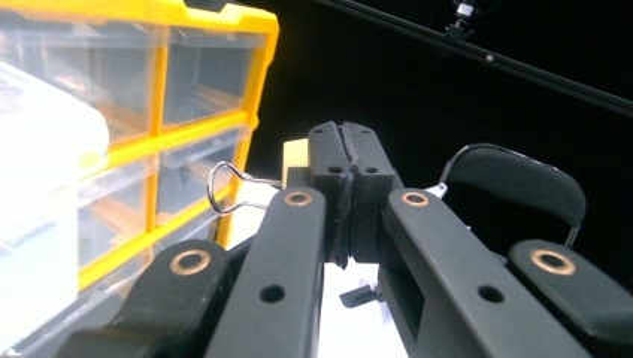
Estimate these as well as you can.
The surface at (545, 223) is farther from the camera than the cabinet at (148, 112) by 91 centimetres.
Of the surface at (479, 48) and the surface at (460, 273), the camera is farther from the surface at (479, 48).
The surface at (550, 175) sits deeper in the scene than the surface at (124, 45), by 85 centimetres.
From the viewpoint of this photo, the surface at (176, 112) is 26 centimetres away.
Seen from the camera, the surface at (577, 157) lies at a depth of 113 centimetres.
